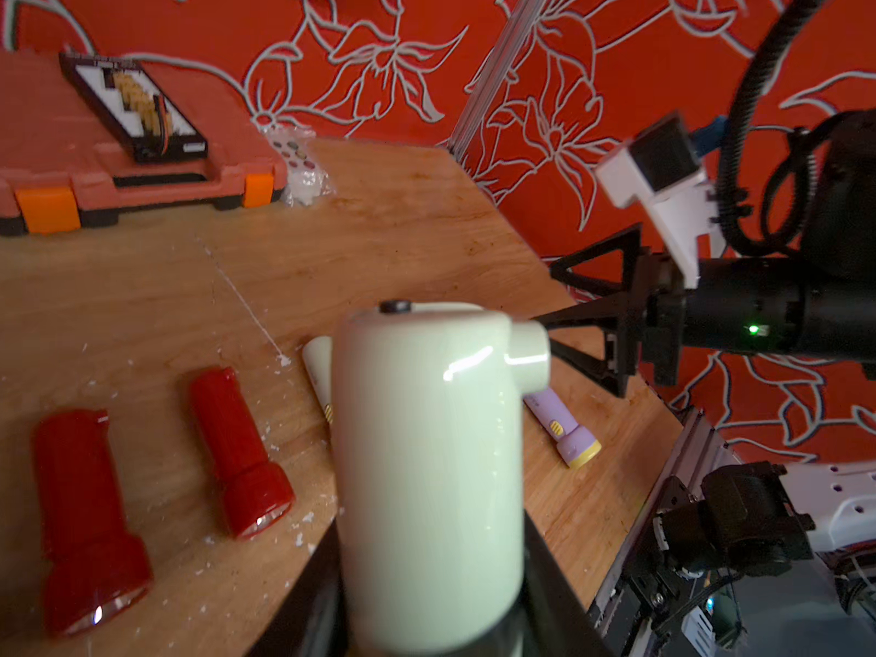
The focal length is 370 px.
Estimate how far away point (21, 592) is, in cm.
21.3
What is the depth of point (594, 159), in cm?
71.1
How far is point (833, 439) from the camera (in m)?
0.570
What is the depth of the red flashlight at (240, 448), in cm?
27.5
